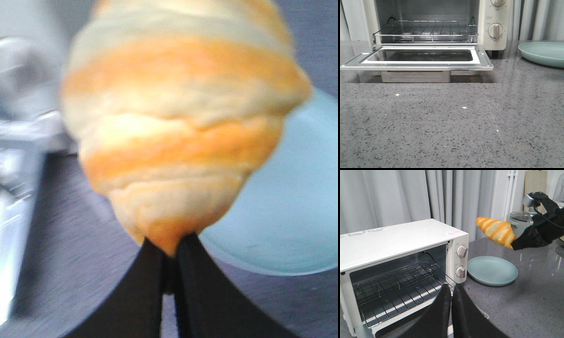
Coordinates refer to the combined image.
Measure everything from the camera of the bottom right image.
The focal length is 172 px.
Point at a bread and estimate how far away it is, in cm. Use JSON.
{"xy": [495, 231], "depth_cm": 46.5}
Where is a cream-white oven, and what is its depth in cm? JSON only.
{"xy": [403, 245], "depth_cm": 42.9}
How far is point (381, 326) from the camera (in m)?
0.411
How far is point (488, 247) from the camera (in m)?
0.902
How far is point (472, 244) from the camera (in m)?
0.940
